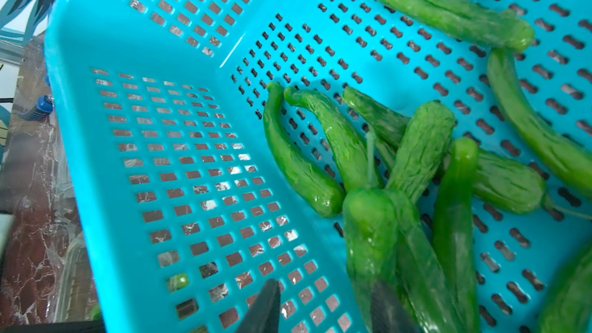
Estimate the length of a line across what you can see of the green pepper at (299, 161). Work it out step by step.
Real size ≈ 9.1 cm
Opposite edges: (266, 103), (332, 216)
Apparent size = √((332 − 266)² + (216 − 103)²) = 131 px
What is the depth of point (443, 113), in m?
0.130
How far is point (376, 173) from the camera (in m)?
0.146
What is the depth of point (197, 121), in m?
0.194
